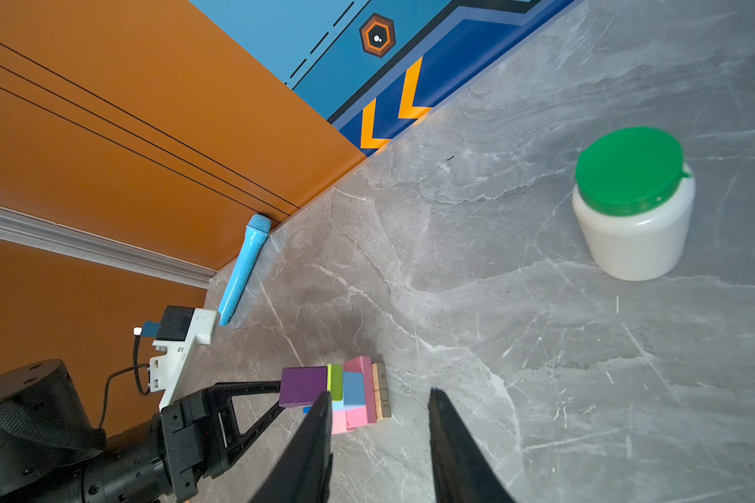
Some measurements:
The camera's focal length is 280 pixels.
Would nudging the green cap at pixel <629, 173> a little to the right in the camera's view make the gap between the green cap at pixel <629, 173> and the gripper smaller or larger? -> larger
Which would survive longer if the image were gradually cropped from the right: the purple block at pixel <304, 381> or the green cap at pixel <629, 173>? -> the purple block
